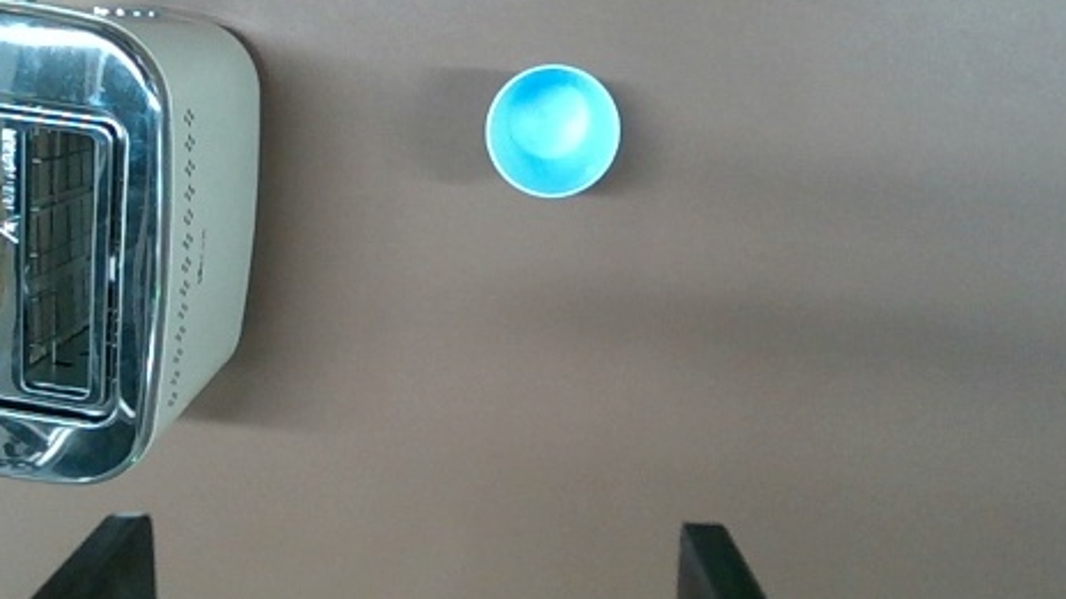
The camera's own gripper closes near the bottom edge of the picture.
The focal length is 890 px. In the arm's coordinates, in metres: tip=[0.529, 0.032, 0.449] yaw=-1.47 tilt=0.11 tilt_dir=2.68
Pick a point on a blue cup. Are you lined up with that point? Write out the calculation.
Blue cup: pixel (554, 120)
Spot straight below the gripper: (497, 206)
Gap right in the image ≈ 0.038 m
Gap up in the image ≈ 0.059 m
Image right, in the arm's axes = (cos(yaw), sin(yaw)) = (cos(-1.47), sin(-1.47)) = (0.101, -0.995)
Image up, in the arm's axes = (-sin(yaw), cos(yaw)) = (0.995, 0.101)
Move = gap right × image right + gap up × image up = 0.038 × (0.101, -0.995) + 0.059 × (0.995, 0.101) = (0.063, -0.032) m
Target = tip + move = (0.529, 0.032) + (0.063, -0.032) = (0.592, 0.000) m
Distance to move = √(0.063² + (-0.032)²) = 0.071 m
Lined up (within 0.02 m)? 0.071 ≥ 0.02, so no
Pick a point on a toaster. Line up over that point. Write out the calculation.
Toaster: pixel (111, 115)
Spot straight below the gripper: (497, 206)
Gap right in the image ≈ -0.180 m
Gap up in the image ≈ 0.073 m
Image right, in the arm's axes = (cos(yaw), sin(yaw)) = (cos(-1.47), sin(-1.47)) = (0.101, -0.995)
Image up, in the arm's axes = (-sin(yaw), cos(yaw)) = (0.995, 0.101)
Move = gap right × image right + gap up × image up = -0.180 × (0.101, -0.995) + 0.073 × (0.995, 0.101) = (0.054, 0.186) m
Target = tip + move = (0.529, 0.032) + (0.054, 0.186) = (0.583, 0.218) m
Distance to move = √(0.054² + 0.186²) = 0.194 m
Lined up already (within 0.02 m)? 0.194 ≥ 0.02, so no
